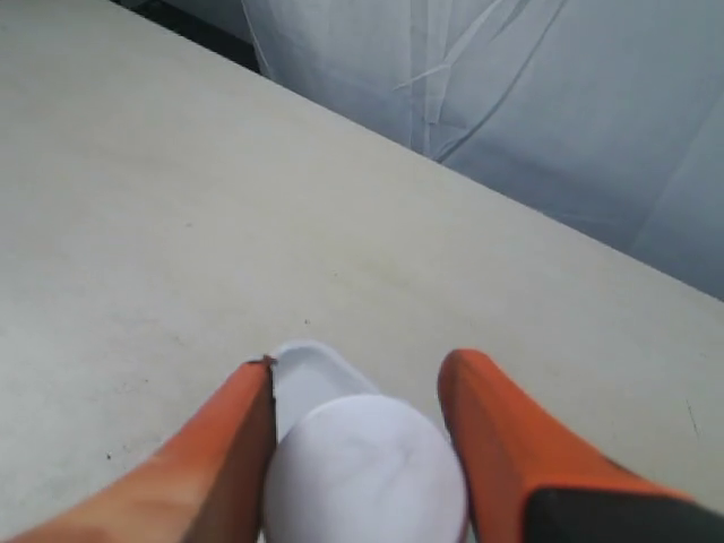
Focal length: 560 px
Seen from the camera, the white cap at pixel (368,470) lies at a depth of 9.8 centimeters.
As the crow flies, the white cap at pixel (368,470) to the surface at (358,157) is 50.1 centimeters.
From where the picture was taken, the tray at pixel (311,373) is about 40.0 centimeters away.
